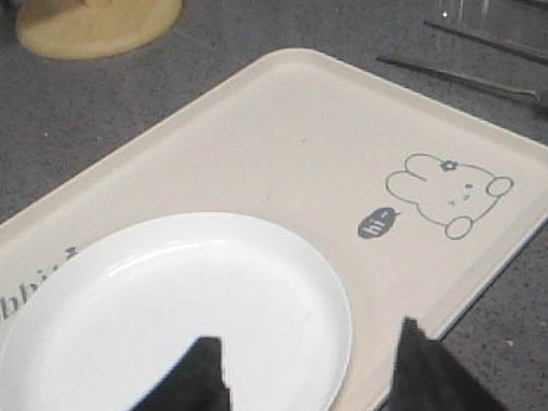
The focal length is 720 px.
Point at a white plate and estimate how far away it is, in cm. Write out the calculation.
Position in the image: (120, 313)
Edges: (9, 334), (348, 359)
Size in pixels = √((348 - 9)² + (359 - 334)²) = 340 px
True size ≈ 18.1 cm
Depth = focal length · true size / size in pixels = 720 · 18.1 / 340 = 38.3 cm
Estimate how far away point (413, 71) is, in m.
0.576
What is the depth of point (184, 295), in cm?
41.7
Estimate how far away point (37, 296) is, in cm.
40.2
